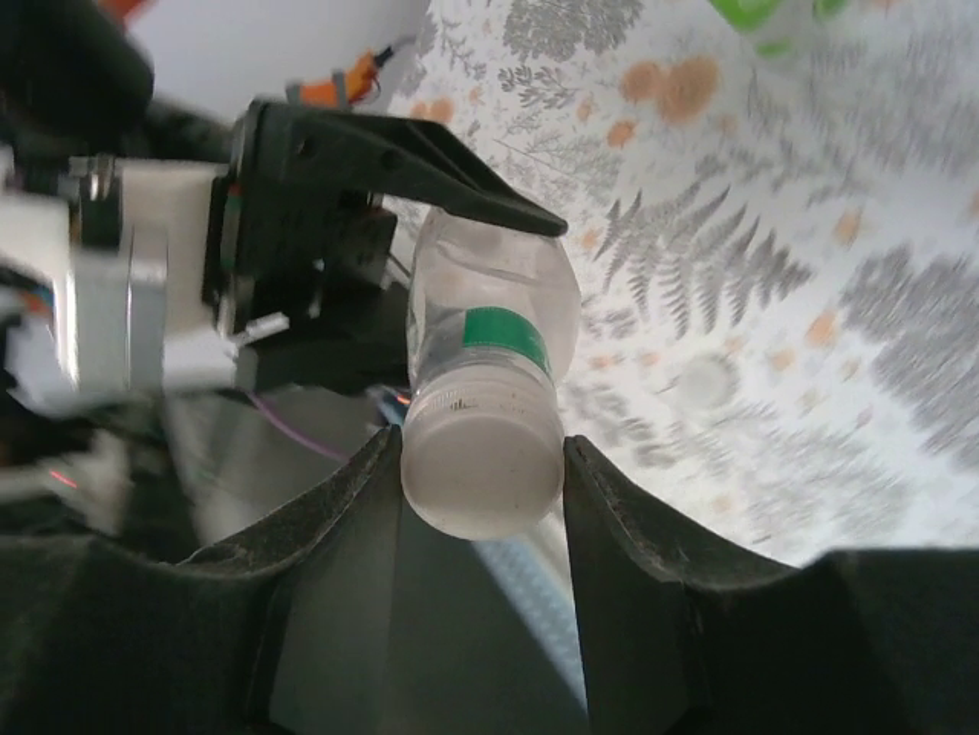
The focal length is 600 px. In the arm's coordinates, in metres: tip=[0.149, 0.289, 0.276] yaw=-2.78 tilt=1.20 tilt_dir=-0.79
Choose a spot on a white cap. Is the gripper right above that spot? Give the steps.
White cap: pixel (484, 432)
Going straight down, the gripper lands at: (832, 452)
Error right in the image ≈ 0.014 m, after correcting for the viewing angle (in raw pixels, the point is left of the landing spot)
Error up in the image ≈ 0.002 m
Image right, in the arm's axes = (cos(yaw), sin(yaw)) = (cos(-2.78), sin(-2.78)) = (-0.935, -0.354)
Image up, in the arm's axes = (-sin(yaw), cos(yaw)) = (0.354, -0.935)
Move = error right * image right + error up * image up = 0.014 * (-0.935, -0.354) + 0.002 * (0.354, -0.935) = (-0.012, -0.007) m
Target = tip + move = (0.149, 0.289) + (-0.012, -0.007) = (0.137, 0.282) m
Distance to move = sqrt((-0.012)^2 + (-0.007)^2) = 0.014 m
Lined up (within 0.02 m)? 0.014 < 0.02, so yes
